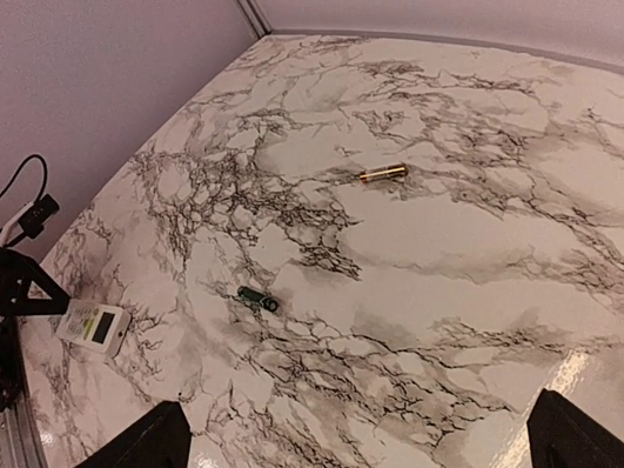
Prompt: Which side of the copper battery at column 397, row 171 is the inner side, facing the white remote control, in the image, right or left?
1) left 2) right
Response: 1)

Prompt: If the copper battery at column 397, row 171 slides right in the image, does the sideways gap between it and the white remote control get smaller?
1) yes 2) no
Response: 2)

